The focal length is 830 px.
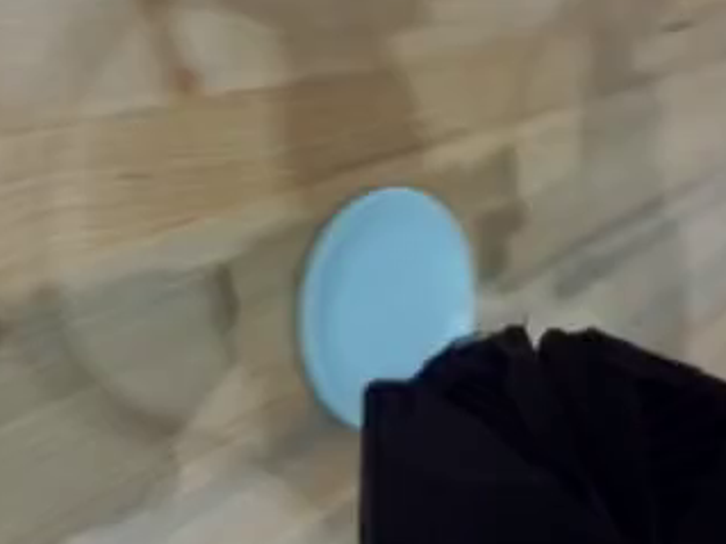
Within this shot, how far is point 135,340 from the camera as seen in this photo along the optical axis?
0.301 m

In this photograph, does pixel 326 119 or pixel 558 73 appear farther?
pixel 558 73

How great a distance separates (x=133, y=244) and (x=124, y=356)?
0.133 feet

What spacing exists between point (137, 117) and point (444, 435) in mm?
198

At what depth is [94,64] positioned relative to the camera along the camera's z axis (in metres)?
0.288

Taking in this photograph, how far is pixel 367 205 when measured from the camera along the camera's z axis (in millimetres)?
378

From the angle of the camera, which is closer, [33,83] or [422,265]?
[33,83]

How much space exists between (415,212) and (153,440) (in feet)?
0.545

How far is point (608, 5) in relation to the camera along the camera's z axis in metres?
0.522

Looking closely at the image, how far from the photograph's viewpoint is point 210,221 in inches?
12.73

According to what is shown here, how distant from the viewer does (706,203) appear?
2.087 ft

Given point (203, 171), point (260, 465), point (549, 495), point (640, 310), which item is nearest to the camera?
point (549, 495)

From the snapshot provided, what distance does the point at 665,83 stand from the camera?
1.902 ft

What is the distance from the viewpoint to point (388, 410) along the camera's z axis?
0.156 metres

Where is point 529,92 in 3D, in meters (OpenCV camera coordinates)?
(0.093, -0.101, 0.468)

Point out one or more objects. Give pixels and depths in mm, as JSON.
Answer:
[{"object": "blue plate", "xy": [385, 301], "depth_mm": 388}]

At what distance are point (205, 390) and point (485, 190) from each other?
19.8 centimetres

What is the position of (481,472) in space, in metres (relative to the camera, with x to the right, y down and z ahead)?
(0.020, 0.035, 0.143)
